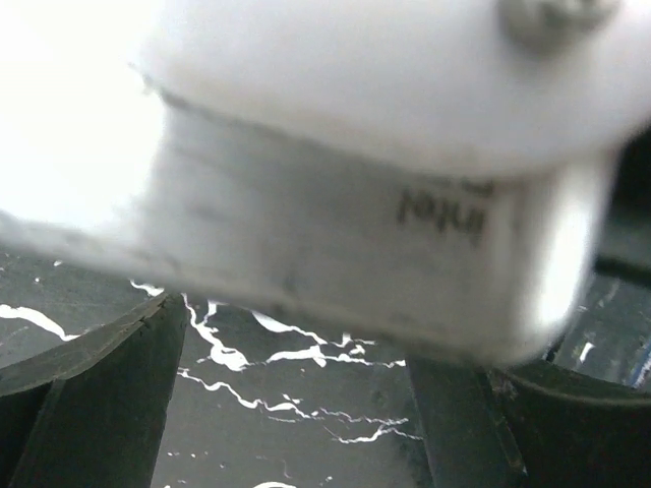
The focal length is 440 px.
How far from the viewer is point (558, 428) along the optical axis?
0.204 ft

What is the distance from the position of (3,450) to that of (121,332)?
4.6 centimetres

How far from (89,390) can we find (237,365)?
15.6 cm

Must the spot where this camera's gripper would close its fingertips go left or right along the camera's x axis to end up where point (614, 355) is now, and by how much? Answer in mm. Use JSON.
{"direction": "right", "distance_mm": 197}

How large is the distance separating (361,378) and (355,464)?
0.06 metres

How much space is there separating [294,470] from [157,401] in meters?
0.16

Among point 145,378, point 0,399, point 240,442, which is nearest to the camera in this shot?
point 0,399

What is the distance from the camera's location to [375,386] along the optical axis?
25.3 centimetres

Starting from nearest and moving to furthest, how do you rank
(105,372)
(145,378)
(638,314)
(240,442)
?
1. (105,372)
2. (145,378)
3. (240,442)
4. (638,314)

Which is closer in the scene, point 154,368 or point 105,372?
point 105,372

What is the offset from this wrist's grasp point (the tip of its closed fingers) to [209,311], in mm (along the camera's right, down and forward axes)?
(-48, 15, 72)

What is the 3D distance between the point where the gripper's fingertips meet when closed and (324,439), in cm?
14.1

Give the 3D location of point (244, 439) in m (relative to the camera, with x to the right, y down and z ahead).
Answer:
(-0.045, 0.109, 0.241)

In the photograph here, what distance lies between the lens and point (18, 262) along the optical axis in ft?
0.64

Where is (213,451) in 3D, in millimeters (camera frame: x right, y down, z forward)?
(-63, 115, 238)

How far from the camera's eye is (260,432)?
9.54 inches

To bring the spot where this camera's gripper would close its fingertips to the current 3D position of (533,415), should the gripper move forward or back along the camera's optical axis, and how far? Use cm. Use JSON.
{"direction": "back", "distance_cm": 8.0}

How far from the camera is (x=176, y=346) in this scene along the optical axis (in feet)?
0.45

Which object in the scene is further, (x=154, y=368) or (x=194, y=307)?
(x=194, y=307)

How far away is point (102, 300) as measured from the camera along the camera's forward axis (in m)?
0.21

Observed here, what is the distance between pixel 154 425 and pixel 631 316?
0.966 feet

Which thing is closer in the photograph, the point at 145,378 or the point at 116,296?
the point at 145,378

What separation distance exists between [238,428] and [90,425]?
17.3 centimetres

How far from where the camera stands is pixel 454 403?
101 millimetres

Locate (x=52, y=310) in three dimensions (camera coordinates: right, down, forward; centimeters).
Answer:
(-13.2, 3.2, 20.3)

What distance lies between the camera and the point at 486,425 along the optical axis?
84 millimetres

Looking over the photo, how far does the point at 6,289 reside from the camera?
0.644 ft
